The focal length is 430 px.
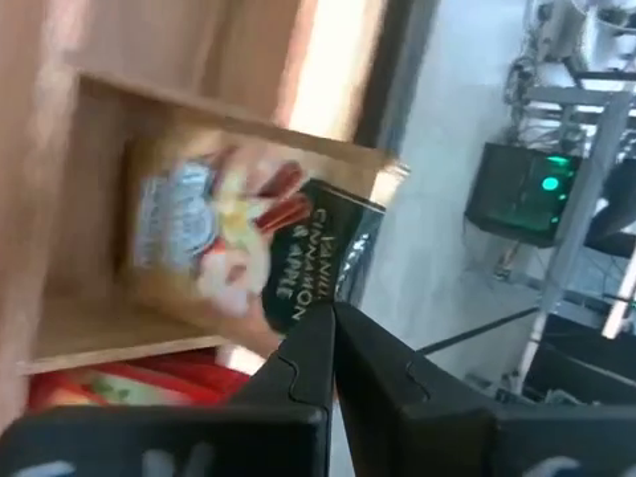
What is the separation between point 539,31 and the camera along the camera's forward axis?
2355mm

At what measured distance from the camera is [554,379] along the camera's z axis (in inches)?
138.52

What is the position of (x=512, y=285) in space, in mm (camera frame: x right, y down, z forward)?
(1356, 331, 3102)

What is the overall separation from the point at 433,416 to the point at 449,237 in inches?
92.38

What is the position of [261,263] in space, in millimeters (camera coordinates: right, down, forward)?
(-16, 7, 124)

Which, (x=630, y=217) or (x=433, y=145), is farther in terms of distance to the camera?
(x=630, y=217)

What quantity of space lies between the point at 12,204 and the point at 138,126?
0.166ft

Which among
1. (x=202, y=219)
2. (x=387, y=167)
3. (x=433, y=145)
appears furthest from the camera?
(x=433, y=145)

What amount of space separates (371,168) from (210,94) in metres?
0.087

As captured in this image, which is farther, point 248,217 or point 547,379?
point 547,379

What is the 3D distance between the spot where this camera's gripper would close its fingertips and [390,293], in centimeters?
194.9

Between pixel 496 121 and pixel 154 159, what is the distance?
2.460m

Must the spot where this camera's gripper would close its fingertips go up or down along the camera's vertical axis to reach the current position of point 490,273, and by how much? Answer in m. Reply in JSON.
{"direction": "down", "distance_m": 0.208}

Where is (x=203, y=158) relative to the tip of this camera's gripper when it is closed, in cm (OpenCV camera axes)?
(-3.9, -4.4, 2.3)

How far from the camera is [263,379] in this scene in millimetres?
65

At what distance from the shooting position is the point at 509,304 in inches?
130.31

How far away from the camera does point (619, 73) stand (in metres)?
2.681

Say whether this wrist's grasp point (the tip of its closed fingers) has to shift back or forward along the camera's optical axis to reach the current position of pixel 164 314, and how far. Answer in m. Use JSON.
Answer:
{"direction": "forward", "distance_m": 0.037}

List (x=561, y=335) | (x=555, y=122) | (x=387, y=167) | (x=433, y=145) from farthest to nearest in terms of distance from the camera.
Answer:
1. (x=561, y=335)
2. (x=555, y=122)
3. (x=433, y=145)
4. (x=387, y=167)

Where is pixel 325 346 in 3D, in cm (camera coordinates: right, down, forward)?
(0.1, 2.0, 7.9)

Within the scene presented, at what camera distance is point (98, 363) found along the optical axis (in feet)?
0.410

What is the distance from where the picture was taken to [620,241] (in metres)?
2.313

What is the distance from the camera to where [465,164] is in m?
2.209

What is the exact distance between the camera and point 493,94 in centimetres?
220.7

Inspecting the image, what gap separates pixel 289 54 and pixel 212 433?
0.424 feet

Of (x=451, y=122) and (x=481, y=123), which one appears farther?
(x=481, y=123)

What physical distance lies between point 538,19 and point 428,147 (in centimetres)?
108.5
